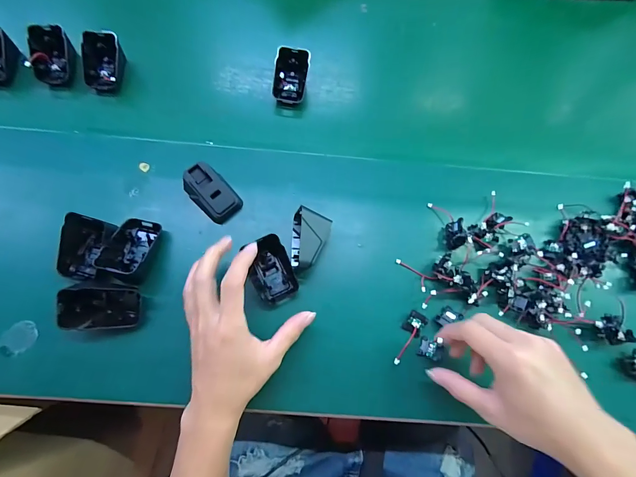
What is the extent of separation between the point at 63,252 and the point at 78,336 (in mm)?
90

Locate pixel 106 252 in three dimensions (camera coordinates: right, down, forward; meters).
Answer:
(-0.220, 0.014, 0.339)

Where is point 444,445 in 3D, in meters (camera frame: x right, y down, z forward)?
(0.171, 0.280, 0.441)

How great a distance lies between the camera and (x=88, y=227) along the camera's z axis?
346 mm

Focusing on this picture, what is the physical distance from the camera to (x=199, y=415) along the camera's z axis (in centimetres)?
28.4

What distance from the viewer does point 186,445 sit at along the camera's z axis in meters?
0.292

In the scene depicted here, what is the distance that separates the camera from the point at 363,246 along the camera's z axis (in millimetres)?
383

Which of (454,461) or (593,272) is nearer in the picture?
(593,272)

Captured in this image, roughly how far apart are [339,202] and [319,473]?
0.354 metres

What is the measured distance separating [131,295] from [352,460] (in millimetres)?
343

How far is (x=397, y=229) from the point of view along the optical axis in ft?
1.322

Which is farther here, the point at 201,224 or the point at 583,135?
the point at 583,135

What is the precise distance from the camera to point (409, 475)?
43.0cm

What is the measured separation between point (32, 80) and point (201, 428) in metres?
0.481

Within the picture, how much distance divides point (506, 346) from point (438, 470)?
27.5 cm

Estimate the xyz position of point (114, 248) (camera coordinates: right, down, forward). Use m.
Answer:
(-0.217, 0.011, 0.347)

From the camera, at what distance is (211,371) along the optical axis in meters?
0.284

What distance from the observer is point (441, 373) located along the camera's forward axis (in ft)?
1.014

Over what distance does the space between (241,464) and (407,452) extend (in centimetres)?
22.1

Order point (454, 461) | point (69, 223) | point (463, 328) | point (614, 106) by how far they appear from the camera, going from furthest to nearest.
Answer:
1. point (614, 106)
2. point (454, 461)
3. point (69, 223)
4. point (463, 328)

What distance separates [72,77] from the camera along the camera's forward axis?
1.415 feet

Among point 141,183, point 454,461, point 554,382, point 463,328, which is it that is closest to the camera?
point 554,382

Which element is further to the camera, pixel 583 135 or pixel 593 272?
pixel 583 135
